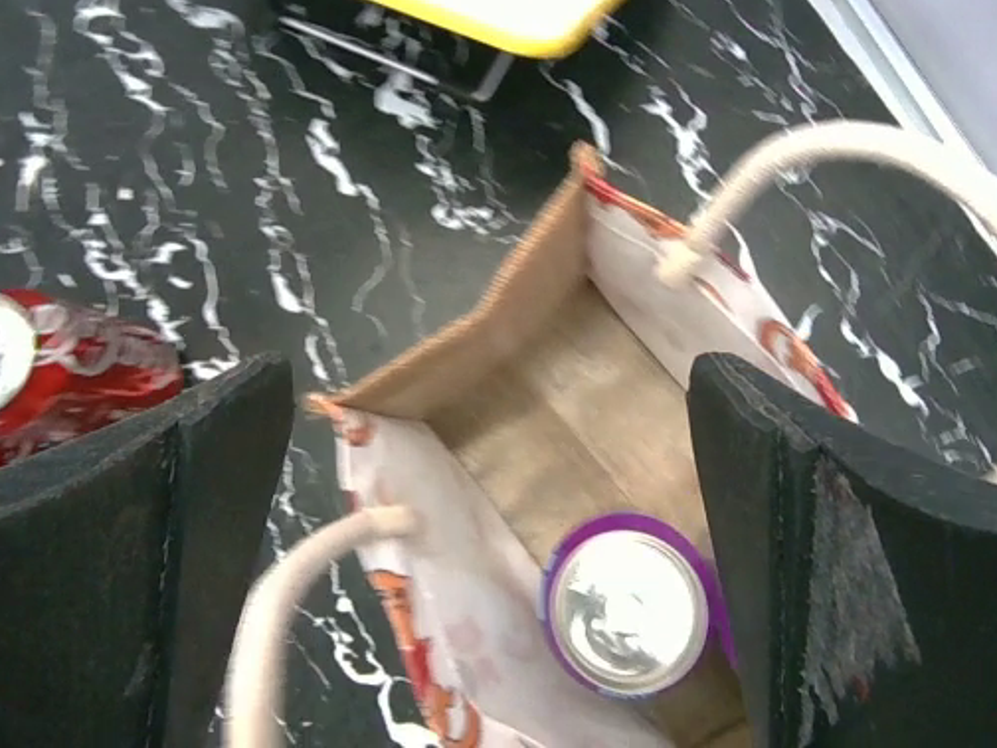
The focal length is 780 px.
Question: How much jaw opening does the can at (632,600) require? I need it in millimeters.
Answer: Close to 61 millimeters.

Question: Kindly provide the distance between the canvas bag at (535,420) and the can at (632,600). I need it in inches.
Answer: The distance is about 5.6 inches.

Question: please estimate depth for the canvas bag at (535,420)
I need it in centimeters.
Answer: The depth is 40.0 centimeters.

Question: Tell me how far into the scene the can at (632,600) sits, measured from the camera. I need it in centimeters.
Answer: Roughly 26.9 centimeters from the viewpoint.

